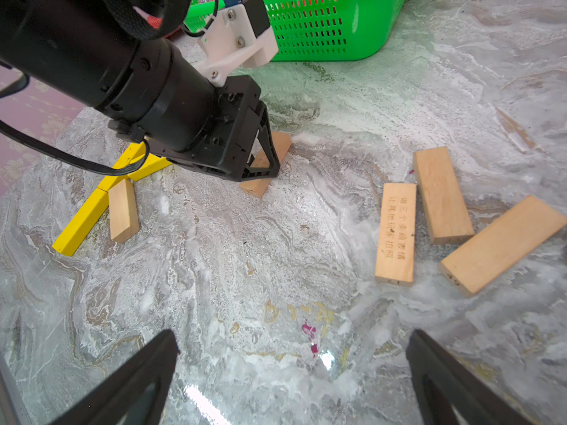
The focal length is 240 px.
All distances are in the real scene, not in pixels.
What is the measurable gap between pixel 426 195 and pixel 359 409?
14.8 cm

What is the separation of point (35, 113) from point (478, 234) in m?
0.81

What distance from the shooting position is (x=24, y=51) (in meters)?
0.10

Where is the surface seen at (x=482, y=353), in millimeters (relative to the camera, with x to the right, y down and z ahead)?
(121, 80, 143)

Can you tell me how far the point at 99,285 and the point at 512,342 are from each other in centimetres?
38.2

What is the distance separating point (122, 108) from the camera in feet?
0.45

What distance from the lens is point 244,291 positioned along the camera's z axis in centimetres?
21.7

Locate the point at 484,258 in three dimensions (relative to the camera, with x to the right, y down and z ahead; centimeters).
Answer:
(13.0, 2.7, 15.2)

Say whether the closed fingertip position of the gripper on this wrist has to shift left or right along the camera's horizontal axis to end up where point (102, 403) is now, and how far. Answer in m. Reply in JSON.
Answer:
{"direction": "left", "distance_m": 0.050}

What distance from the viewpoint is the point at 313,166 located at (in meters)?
0.25

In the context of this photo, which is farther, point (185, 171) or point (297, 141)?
point (185, 171)

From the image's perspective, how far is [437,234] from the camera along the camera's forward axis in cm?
16.9

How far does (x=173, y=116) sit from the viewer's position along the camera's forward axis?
5.97 inches

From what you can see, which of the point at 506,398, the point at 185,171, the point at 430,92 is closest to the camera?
the point at 506,398

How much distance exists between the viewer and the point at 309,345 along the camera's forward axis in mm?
179

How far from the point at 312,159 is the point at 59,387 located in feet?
1.09

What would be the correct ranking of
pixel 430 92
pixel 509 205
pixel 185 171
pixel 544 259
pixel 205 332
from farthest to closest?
pixel 185 171 → pixel 430 92 → pixel 205 332 → pixel 509 205 → pixel 544 259

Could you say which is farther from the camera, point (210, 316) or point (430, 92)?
point (430, 92)

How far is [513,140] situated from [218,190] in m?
0.28

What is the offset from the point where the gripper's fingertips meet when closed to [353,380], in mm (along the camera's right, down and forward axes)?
(44, 56, 65)

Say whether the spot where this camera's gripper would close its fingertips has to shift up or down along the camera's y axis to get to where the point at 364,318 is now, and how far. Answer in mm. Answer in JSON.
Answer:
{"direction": "down", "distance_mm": 23}

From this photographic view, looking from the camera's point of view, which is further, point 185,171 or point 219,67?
point 185,171

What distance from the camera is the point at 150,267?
27.0 centimetres

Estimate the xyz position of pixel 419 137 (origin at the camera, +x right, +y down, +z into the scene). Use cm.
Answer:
(12.9, -6.7, 22.3)

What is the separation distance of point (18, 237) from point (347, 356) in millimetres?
539

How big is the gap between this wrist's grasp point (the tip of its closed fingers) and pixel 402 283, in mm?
107

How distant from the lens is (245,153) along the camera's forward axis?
17.7 cm
